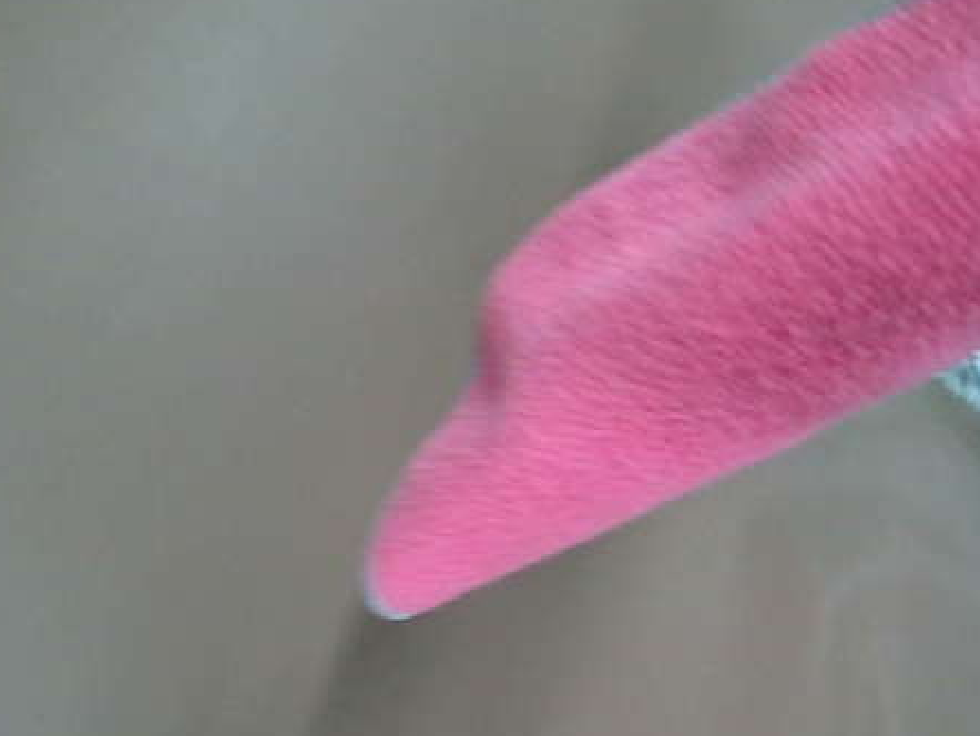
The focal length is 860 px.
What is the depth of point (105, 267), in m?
0.426
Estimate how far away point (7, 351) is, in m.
0.388
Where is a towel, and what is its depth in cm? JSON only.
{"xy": [819, 282], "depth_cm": 19.4}
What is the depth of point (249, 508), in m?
0.429
